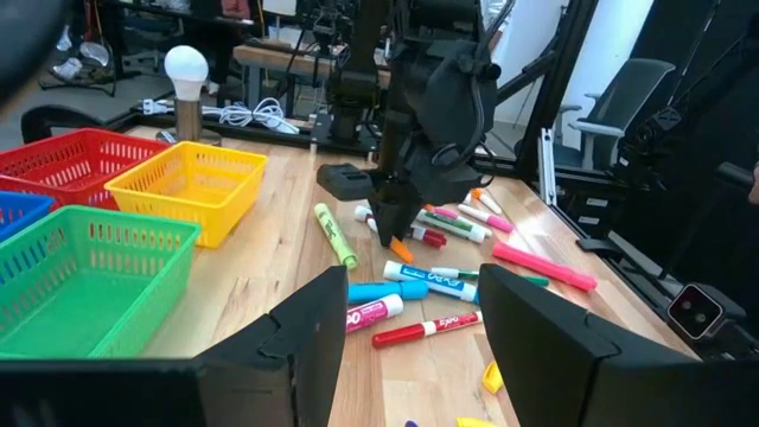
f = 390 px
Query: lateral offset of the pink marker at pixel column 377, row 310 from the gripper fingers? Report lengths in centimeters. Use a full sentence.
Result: Measured sideways from the fingers, the position of the pink marker at pixel column 377, row 310 is 1.4 centimeters left.
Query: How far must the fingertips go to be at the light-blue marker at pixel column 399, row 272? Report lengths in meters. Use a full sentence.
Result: From the fingertips, the distance to the light-blue marker at pixel column 399, row 272 comes to 0.283 meters.
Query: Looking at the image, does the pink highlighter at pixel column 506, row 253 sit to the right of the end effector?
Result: Yes
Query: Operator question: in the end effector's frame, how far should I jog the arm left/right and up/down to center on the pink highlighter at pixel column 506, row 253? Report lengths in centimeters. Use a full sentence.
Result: To center the pink highlighter at pixel column 506, row 253 on the tool axis, the gripper moves 14.1 centimeters right and 14.6 centimeters down.
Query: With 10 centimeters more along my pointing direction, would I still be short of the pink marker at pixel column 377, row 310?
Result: Yes
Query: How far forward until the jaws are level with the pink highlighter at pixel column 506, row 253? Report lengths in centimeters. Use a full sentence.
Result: The approach depth from the fingertips to the pink highlighter at pixel column 506, row 253 is about 33.0 centimeters.
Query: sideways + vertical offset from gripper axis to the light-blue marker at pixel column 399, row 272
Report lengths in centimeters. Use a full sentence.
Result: In the end effector's frame, pointing the fingers straight at the light-blue marker at pixel column 399, row 272 calls for a shift of 0.6 centimeters right and 13.0 centimeters down.
